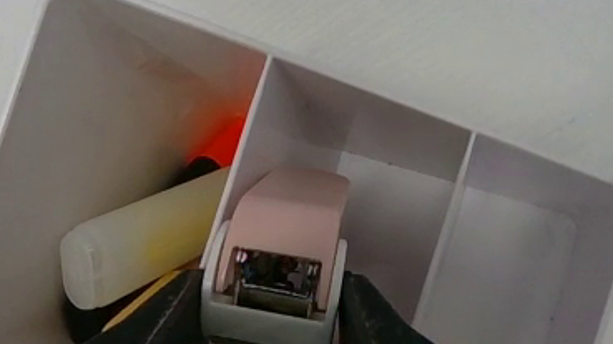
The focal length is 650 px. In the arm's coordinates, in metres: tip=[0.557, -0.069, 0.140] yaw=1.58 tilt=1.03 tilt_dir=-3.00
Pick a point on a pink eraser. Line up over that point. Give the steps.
Pink eraser: at (276, 240)
Where the gripper would land: (274, 286)
Gap right in the image ≈ 0.004 m
Gap up in the image ≈ 0.009 m
Image right, in the arm's axes = (cos(yaw), sin(yaw)) = (cos(1.58), sin(1.58)) = (-0.009, 1.000)
Image up, in the arm's axes = (-sin(yaw), cos(yaw)) = (-1.000, -0.009)
Move = gap right × image right + gap up × image up = 0.004 × (-0.009, 1.000) + 0.009 × (-1.000, -0.009) = (-0.009, 0.004) m
Goal = tip + move = (0.557, -0.069) + (-0.009, 0.004) = (0.548, -0.065) m
Length of the move = √((-0.009)² + 0.004²) = 0.010 m
Already lined up (within 0.02 m)? 0.010 < 0.02, so yes
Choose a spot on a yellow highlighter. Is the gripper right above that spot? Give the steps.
Yellow highlighter: at (148, 240)
Where the gripper would land: (274, 286)
Gap right in the image ≈ -0.037 m
Gap up in the image ≈ 0.012 m
Image right, in the arm's axes = (cos(yaw), sin(yaw)) = (cos(1.58), sin(1.58)) = (-0.009, 1.000)
Image up, in the arm's axes = (-sin(yaw), cos(yaw)) = (-1.000, -0.009)
Move = gap right × image right + gap up × image up = -0.037 × (-0.009, 1.000) + 0.012 × (-1.000, -0.009) = (-0.012, -0.037) m
Goal = tip + move = (0.557, -0.069) + (-0.012, -0.037) = (0.545, -0.106) m
Length of the move = √((-0.012)² + (-0.037)²) = 0.039 m
Lined up (within 0.02 m)? 0.039 ≥ 0.02, so no
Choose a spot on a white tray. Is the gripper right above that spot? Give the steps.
White tray: at (537, 240)
Where the gripper would land: (274, 286)
Gap right in the image ≈ 0.073 m
Gap up in the image ≈ 0.018 m
Image right, in the arm's axes = (cos(yaw), sin(yaw)) = (cos(1.58), sin(1.58)) = (-0.009, 1.000)
Image up, in the arm's axes = (-sin(yaw), cos(yaw)) = (-1.000, -0.009)
Move = gap right × image right + gap up × image up = 0.073 × (-0.009, 1.000) + 0.018 × (-1.000, -0.009) = (-0.019, 0.073) m
Goal = tip + move = (0.557, -0.069) + (-0.019, 0.073) = (0.538, 0.004) m
Length of the move = √((-0.019)² + 0.073²) = 0.075 m
Lined up (within 0.02 m)? 0.075 ≥ 0.02, so no
